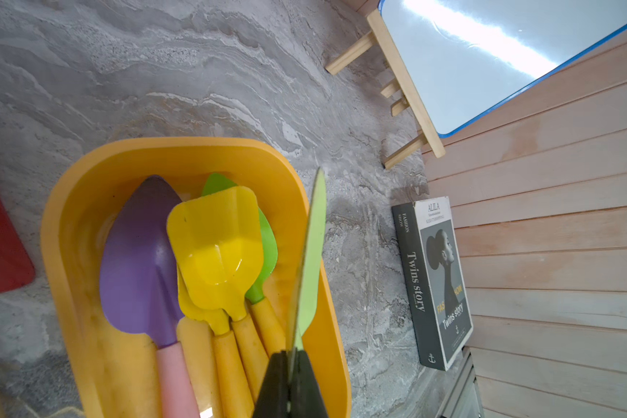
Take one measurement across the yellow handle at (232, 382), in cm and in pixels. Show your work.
Actual size ≈ 2.1 cm
Endpoints: (219, 385), (246, 381)
Apparent size = √((246 - 219)² + (385 - 381)²) = 27 px
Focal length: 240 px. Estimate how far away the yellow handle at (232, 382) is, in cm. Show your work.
Depth = focal length × actual size / apparent size = 240 × 2.1 / 27 = 18.7 cm
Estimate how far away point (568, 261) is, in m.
0.467
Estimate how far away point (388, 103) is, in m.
0.479
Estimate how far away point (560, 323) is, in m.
0.489
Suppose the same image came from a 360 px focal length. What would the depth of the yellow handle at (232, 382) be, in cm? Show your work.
Depth = focal length × actual size / apparent size = 360 × 2.1 / 27 = 28.0 cm
